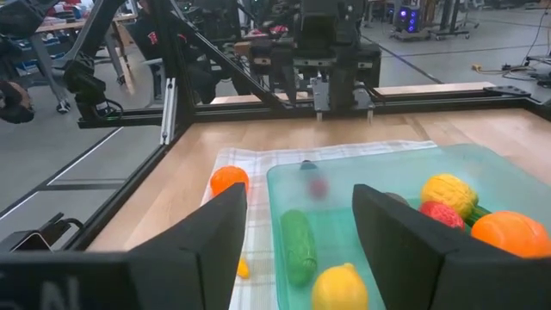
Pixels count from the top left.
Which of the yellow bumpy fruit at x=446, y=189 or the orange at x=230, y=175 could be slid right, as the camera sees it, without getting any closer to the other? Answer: the yellow bumpy fruit
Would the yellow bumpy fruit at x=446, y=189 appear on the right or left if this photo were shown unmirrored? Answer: right
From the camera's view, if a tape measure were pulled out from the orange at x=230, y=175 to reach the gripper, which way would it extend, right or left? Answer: right
